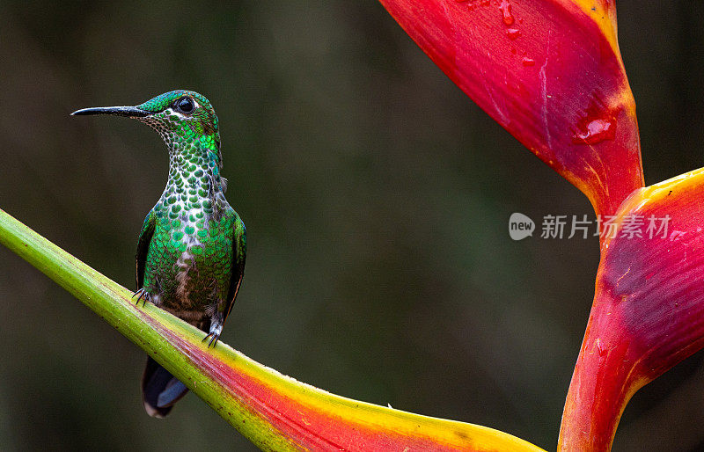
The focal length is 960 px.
In camera coordinates, the hummingbird @ column 185, row 232 has a depth of 12 in.
